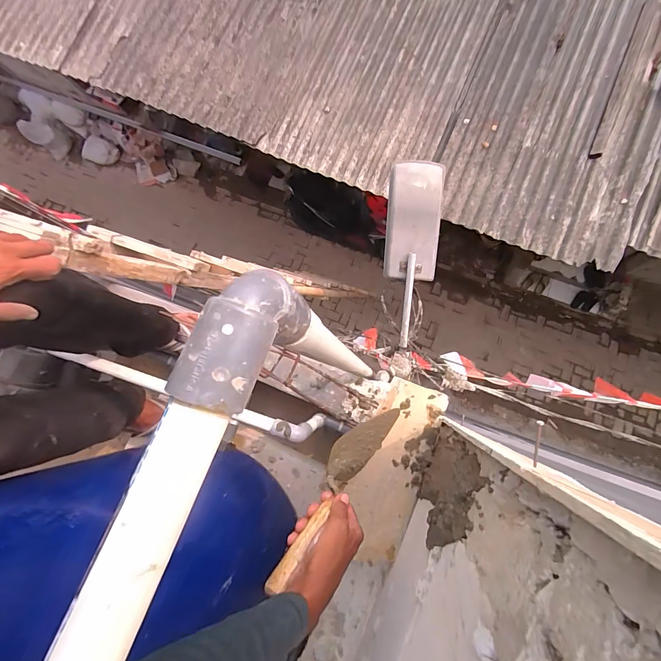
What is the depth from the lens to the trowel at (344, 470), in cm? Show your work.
Edges: (389, 409), (268, 595)
Actual size across the view ≈ 34.4 cm
Apparent size = sqrt((389 - 268)^2 + (595 - 409)^2) = 222 px
Focal length ≈ 360 px
Distance = focal length * actual size / apparent size = 360 * 34.4 / 222 = 55.8 cm
